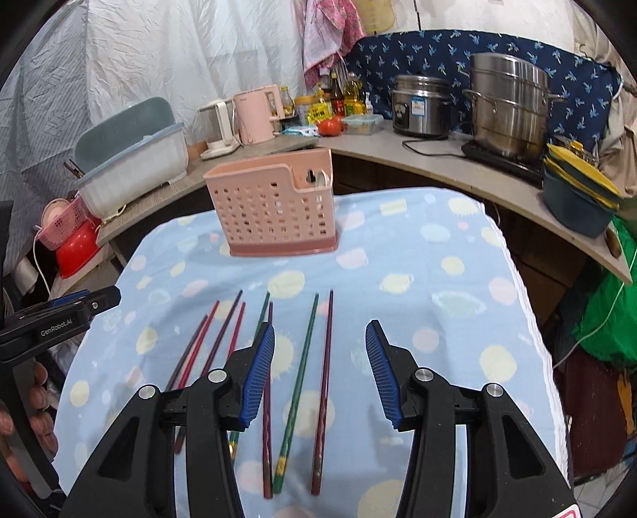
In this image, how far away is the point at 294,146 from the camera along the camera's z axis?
77.0 centimetres

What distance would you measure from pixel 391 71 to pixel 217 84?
33.53 inches

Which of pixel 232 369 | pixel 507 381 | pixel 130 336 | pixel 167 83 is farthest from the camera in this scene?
pixel 167 83

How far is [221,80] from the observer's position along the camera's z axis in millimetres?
784

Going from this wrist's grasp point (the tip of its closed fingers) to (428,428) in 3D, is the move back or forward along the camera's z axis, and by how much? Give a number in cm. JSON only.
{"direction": "back", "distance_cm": 7.7}

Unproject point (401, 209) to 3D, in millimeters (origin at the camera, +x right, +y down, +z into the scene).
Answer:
(146, -105, 420)

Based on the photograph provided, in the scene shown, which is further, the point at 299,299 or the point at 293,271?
the point at 293,271

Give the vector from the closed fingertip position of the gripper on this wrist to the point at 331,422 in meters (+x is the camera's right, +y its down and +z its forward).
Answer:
(0.009, 0.107, 0.068)

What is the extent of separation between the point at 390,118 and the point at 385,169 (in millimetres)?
691

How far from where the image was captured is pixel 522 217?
0.475 metres

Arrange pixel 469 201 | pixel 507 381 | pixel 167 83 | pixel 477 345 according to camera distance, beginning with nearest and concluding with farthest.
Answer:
1. pixel 507 381
2. pixel 477 345
3. pixel 469 201
4. pixel 167 83

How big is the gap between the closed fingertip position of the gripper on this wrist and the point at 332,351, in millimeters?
139

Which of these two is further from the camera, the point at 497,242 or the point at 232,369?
the point at 497,242

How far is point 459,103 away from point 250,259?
1.127 m

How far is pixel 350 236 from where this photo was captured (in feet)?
1.278

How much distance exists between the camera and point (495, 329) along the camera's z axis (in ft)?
0.750

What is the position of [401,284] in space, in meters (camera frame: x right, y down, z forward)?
(0.104, 0.021, 0.305)

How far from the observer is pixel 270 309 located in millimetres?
313

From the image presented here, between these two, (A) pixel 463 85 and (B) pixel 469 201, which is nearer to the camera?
(B) pixel 469 201

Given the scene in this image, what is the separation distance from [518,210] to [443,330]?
0.396 metres

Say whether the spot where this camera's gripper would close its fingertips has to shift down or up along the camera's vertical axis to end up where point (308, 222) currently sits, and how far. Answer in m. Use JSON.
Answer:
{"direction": "up", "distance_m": 0.103}

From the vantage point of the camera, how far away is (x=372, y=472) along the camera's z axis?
0.502ft

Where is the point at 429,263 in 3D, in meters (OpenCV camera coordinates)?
(0.152, -0.007, 0.321)

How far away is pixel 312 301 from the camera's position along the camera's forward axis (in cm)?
31.2

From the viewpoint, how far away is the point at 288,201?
0.333m

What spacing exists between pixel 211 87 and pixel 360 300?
104.1 centimetres

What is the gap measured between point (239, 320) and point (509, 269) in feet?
1.283
